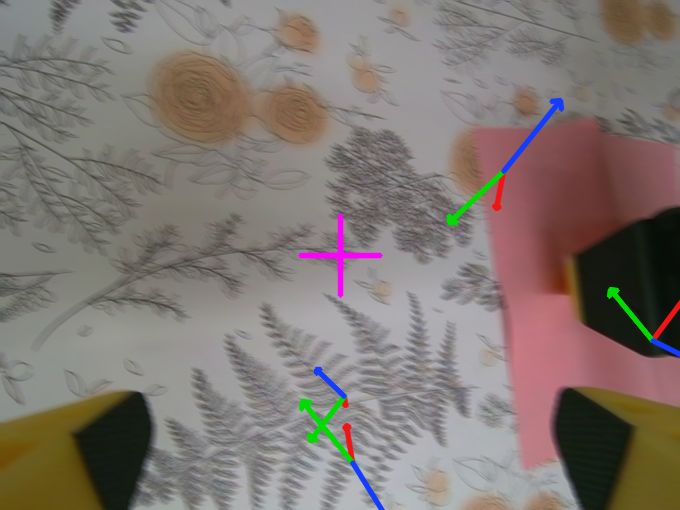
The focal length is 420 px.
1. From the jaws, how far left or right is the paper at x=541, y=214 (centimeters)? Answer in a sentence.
Relative to the jaws, the side-to-side position of the paper at x=541, y=214 is 11.3 centimetres to the right.
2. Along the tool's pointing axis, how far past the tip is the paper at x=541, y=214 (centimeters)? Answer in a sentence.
The forward offset of the paper at x=541, y=214 from the gripper's fingertips along the tool axis is 15.8 centimetres.
